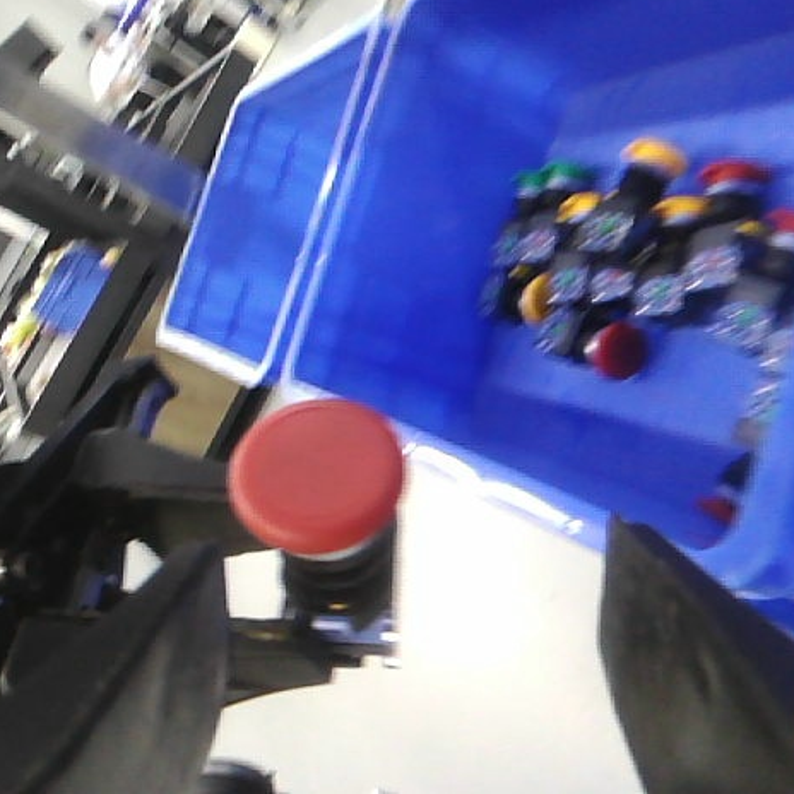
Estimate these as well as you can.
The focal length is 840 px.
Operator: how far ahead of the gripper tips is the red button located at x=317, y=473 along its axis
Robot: About 0.061 metres.
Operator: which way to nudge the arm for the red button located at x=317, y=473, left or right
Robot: Left.
